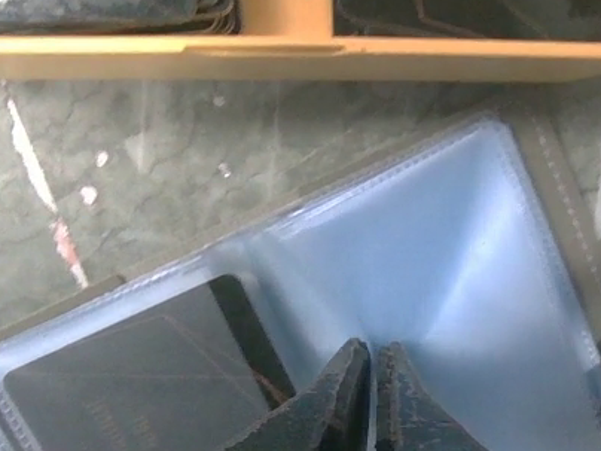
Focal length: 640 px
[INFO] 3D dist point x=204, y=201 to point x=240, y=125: 2 centimetres
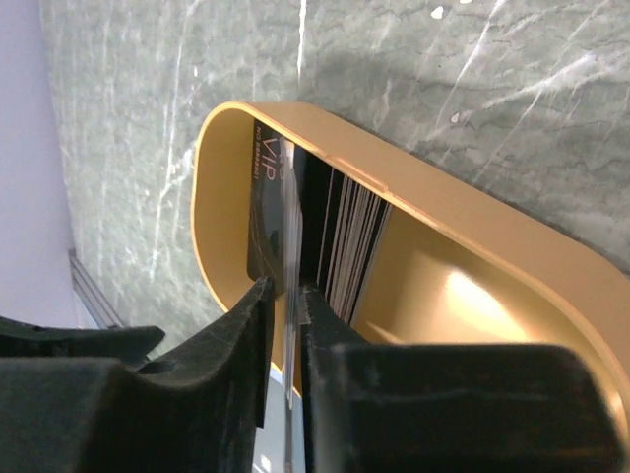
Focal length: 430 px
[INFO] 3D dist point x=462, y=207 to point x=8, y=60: 63 centimetres
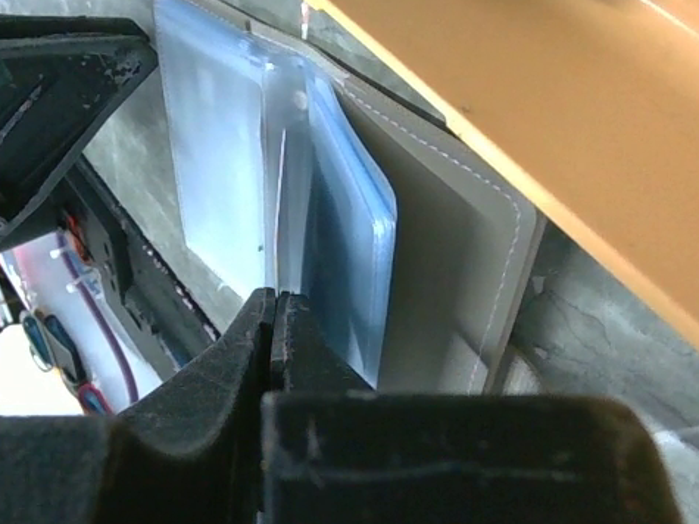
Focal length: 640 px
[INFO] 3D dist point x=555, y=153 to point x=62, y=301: 68 centimetres
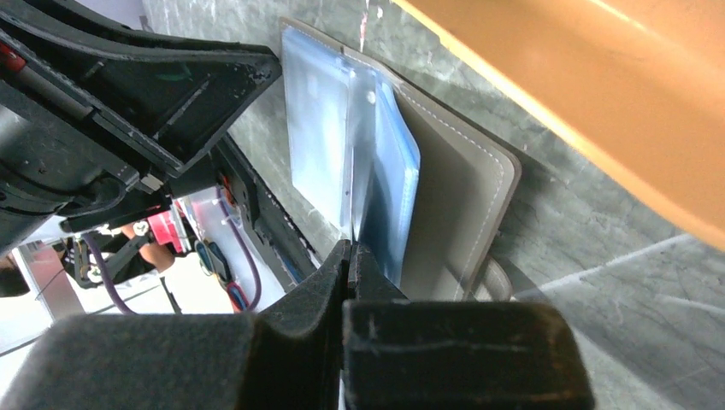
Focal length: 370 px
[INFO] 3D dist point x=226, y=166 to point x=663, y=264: 39 centimetres
